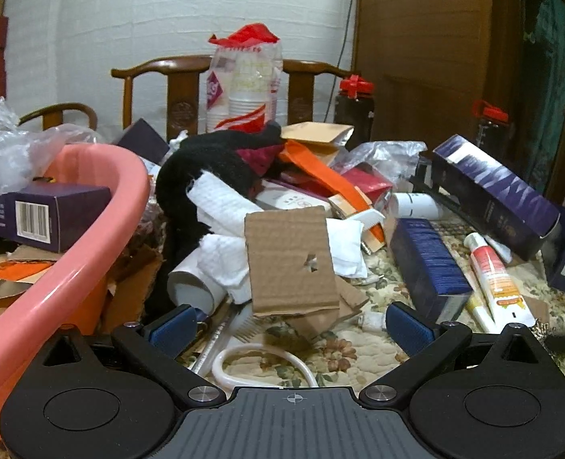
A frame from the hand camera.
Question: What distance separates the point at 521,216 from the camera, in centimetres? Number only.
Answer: 26.3

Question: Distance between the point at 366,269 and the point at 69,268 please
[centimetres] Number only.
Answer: 21.5

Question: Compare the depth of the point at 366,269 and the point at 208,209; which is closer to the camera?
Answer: point at 208,209

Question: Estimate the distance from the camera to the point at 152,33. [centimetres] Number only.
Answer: 98.3

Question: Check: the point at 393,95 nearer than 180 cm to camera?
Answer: Yes

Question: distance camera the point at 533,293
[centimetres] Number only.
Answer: 23.5

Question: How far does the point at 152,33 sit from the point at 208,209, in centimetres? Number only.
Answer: 123.9

